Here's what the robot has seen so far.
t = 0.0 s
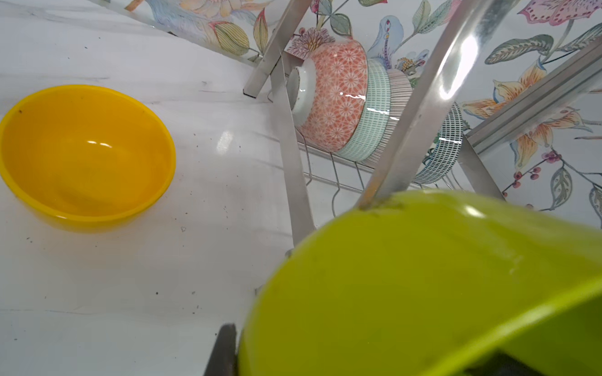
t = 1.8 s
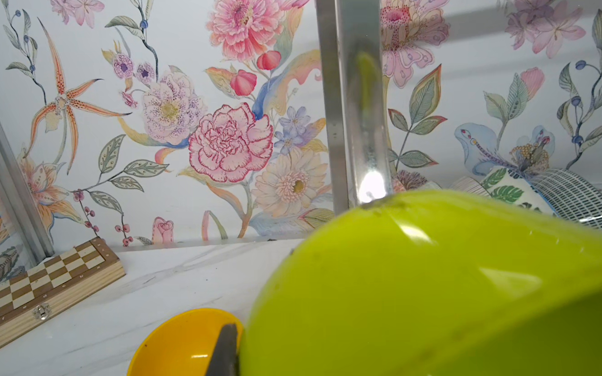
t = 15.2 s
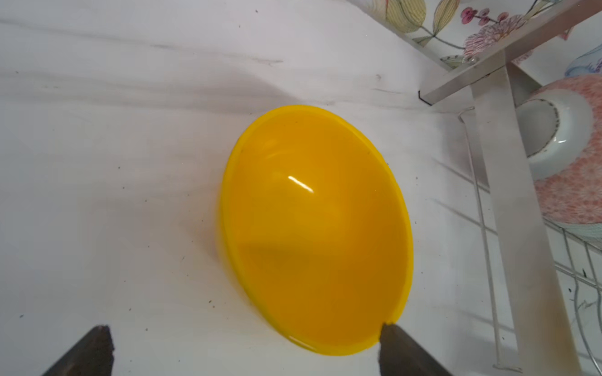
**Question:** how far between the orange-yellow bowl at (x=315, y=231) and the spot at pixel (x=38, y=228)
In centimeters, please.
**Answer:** About 15.2 centimetres

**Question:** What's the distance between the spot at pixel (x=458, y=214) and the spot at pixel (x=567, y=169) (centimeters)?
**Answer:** About 8.7 centimetres

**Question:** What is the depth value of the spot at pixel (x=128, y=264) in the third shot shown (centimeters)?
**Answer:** About 14.4 centimetres

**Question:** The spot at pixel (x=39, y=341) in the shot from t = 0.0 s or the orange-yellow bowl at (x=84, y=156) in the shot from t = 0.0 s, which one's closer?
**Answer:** The spot at pixel (x=39, y=341) in the shot from t = 0.0 s

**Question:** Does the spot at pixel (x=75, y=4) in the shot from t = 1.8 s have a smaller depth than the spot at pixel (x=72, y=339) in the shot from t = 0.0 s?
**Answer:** No

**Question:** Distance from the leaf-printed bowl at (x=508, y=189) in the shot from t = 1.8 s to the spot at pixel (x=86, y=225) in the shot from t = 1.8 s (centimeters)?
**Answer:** About 68.2 centimetres

